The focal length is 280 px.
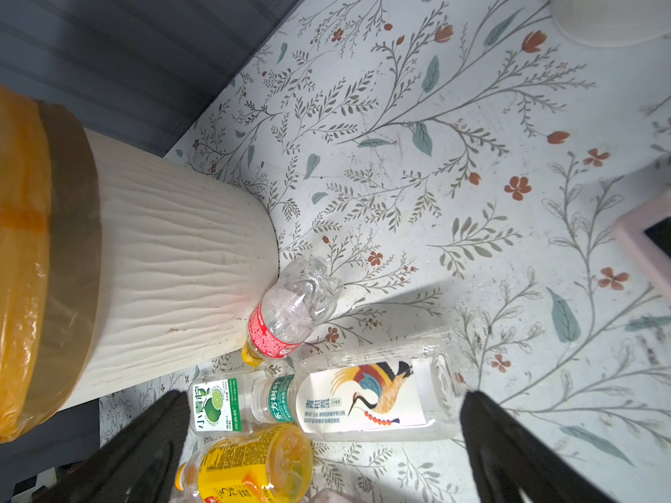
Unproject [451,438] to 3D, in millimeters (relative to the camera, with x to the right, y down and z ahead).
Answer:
(92, 140, 233)

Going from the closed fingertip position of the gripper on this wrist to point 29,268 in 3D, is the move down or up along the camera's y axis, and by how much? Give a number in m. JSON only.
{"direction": "up", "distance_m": 0.039}

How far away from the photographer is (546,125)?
211 mm

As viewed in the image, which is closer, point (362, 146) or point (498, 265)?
point (498, 265)

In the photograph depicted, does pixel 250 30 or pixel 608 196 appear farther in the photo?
pixel 250 30

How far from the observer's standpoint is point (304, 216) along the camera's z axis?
33.6cm

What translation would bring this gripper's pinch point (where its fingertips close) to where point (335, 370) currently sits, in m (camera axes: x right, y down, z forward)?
(0.004, 0.043, 0.139)

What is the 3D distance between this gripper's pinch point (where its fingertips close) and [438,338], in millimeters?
175

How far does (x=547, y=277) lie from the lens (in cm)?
20.6

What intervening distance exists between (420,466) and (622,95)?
29.6 cm

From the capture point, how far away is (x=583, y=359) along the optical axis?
0.193m

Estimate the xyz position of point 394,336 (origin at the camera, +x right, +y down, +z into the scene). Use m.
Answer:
(0.054, 0.073, 0.265)

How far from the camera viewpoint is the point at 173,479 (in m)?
0.087

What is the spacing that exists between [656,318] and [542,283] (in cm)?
5.6

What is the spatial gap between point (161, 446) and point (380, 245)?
0.745 ft

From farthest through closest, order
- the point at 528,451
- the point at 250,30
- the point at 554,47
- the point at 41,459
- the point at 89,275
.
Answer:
the point at 41,459, the point at 250,30, the point at 554,47, the point at 89,275, the point at 528,451

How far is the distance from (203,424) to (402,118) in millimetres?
404

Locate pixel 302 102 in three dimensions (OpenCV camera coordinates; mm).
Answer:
(-42, -175, 349)

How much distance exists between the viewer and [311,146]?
0.336 metres

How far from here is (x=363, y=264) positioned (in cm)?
28.8

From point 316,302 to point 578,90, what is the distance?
24.7 cm

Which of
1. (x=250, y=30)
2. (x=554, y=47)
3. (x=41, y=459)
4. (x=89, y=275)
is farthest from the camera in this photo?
(x=41, y=459)

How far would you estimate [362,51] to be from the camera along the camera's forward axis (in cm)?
30.4

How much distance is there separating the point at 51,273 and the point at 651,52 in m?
0.394

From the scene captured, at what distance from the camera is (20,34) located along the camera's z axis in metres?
0.330

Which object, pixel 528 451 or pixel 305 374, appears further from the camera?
pixel 305 374

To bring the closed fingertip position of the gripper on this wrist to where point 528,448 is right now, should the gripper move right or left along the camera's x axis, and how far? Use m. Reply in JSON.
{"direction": "right", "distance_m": 0.050}
